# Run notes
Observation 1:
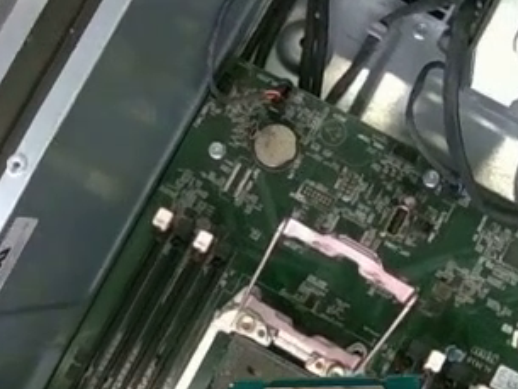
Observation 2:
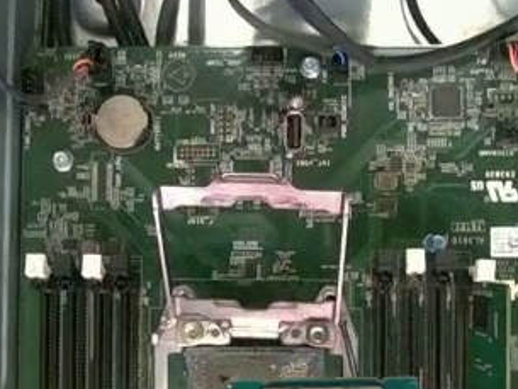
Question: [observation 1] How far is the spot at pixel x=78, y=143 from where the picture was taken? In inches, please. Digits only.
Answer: 8.4

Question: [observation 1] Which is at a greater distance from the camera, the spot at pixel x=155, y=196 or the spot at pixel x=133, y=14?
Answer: spot at pixel x=155, y=196

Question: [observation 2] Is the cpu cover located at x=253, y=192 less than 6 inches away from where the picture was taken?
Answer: no

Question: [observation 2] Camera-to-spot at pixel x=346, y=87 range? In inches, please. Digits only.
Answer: 10.1

